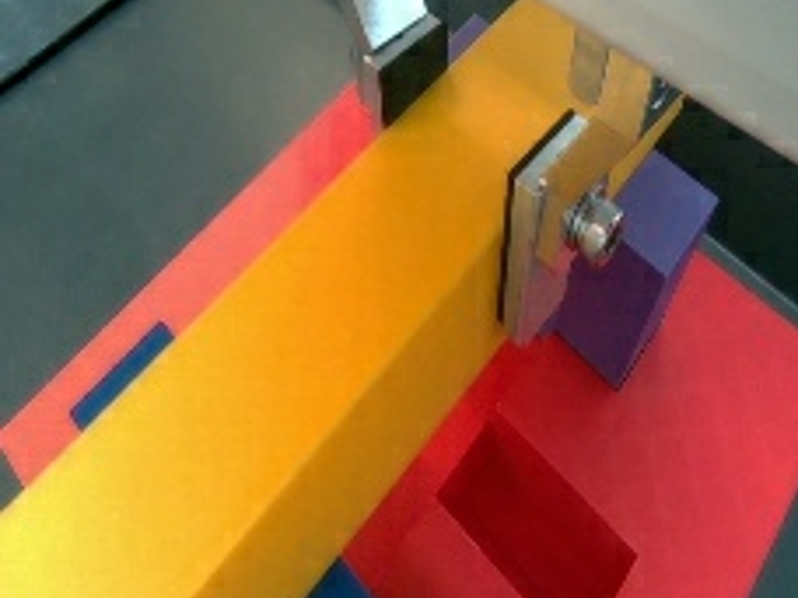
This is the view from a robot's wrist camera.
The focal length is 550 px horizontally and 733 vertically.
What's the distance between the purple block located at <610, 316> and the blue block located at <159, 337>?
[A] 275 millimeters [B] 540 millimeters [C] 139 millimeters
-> [C] 139 millimeters
